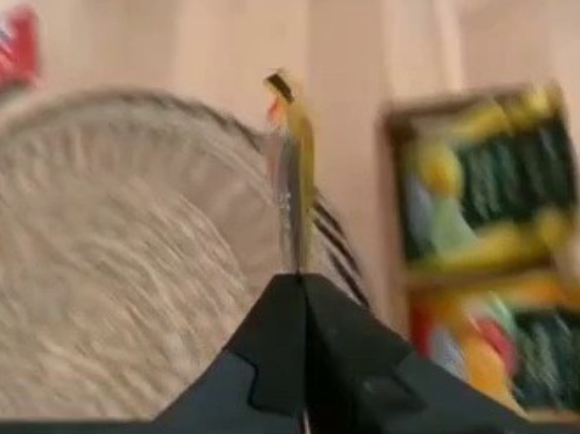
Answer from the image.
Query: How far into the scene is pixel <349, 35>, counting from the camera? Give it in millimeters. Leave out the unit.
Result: 374
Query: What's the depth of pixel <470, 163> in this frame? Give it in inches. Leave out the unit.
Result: 10.5
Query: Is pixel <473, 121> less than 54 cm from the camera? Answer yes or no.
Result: yes
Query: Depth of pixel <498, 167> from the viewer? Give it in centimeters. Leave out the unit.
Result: 25.7
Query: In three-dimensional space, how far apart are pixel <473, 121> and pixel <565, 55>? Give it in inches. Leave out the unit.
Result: 4.4
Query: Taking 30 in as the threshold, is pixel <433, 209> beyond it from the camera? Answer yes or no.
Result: no
